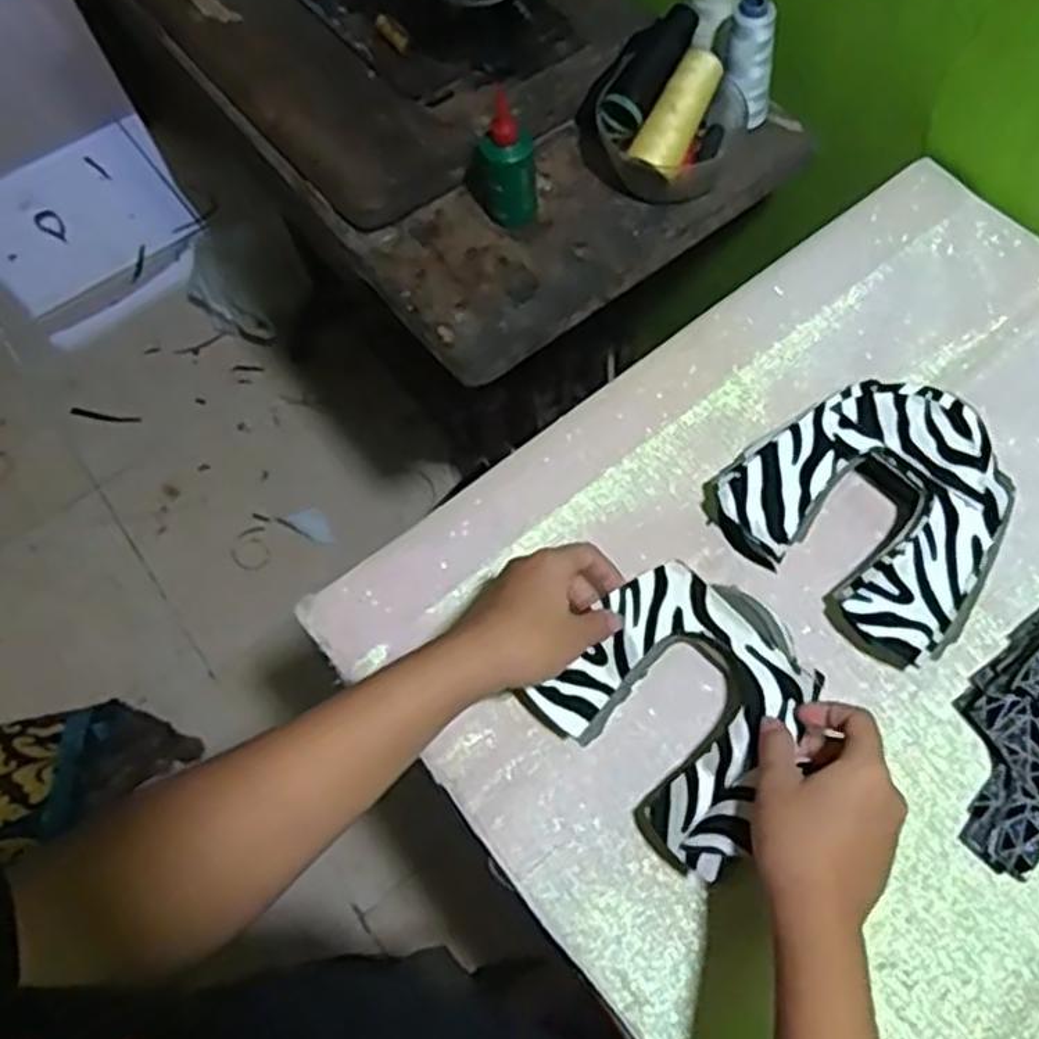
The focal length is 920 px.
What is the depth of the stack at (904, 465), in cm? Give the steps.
Edge pixels: (739, 456), (960, 632)
True span: about 18.0 cm
Span in pixels = sqrt((960 - 739)^2 + (632 - 456)^2) = 283 px
Depth = focal length * true span / span in pixels = 920 * 18.0 / 283 = 58.5 cm
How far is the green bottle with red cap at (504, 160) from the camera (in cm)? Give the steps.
Edge pixels: (499, 91), (507, 229)
True span: about 11.2 cm
Span in pixels = sqrt((507 - 499)^2 + (229 - 91)^2) = 138 px
Depth = focal length * true span / span in pixels = 920 * 11.2 / 138 = 74.7 cm
